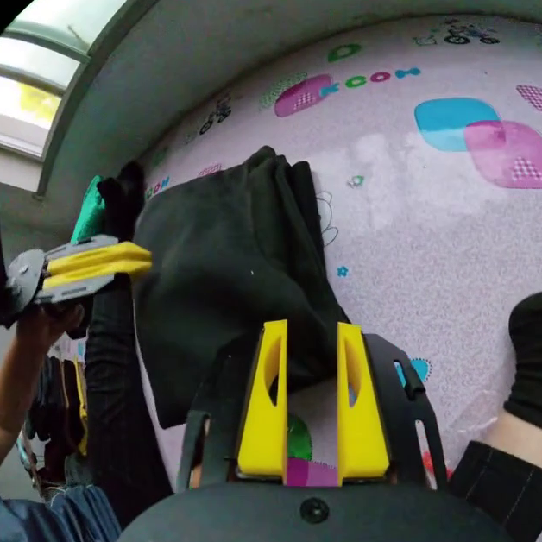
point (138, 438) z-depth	42.7 cm.
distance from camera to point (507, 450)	8.9 cm.
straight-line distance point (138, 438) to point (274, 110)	78.3 cm.
